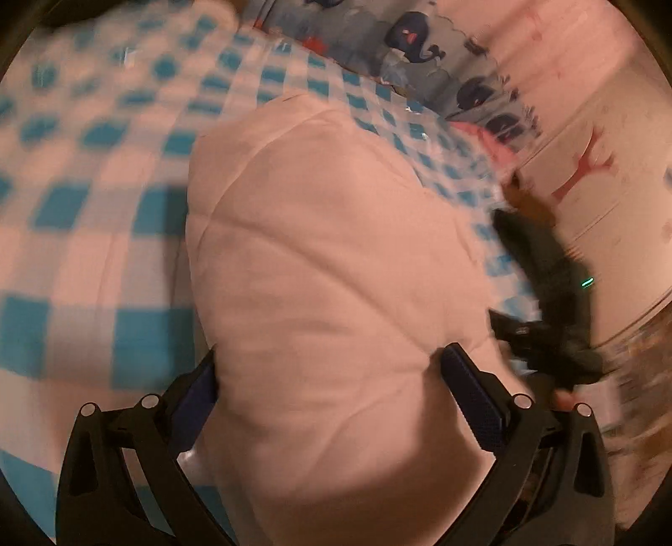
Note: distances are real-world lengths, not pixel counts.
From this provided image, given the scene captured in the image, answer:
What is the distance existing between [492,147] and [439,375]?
4.878ft

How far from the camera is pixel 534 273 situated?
0.593m

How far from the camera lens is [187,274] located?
0.149 metres

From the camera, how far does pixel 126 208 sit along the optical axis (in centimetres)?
13.6

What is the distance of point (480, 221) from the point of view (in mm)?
628

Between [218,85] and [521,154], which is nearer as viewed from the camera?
[218,85]

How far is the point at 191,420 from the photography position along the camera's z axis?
70 mm

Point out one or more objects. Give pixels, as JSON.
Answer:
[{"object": "checked cover", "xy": [85, 252]}]

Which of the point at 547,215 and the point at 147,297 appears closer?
the point at 147,297

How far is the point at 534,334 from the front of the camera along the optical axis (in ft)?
0.468

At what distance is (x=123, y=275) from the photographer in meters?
0.118

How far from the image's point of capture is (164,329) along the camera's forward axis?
125 mm

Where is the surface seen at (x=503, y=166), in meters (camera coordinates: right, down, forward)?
(0.934, -0.600, 1.113)

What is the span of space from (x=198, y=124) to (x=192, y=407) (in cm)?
30.1

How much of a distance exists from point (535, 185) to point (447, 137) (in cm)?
112.0

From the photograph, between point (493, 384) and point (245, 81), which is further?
point (245, 81)

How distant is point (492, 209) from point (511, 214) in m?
0.082

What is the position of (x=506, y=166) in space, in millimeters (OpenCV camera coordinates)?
(970, -612, 1124)
